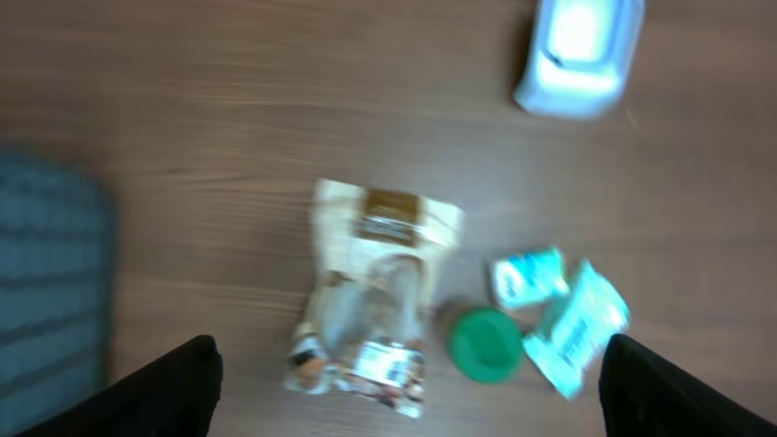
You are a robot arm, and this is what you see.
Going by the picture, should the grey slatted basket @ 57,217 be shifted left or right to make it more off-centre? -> Left
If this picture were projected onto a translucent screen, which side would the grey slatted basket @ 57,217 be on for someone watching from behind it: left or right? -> Right
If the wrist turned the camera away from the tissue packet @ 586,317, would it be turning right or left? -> Left
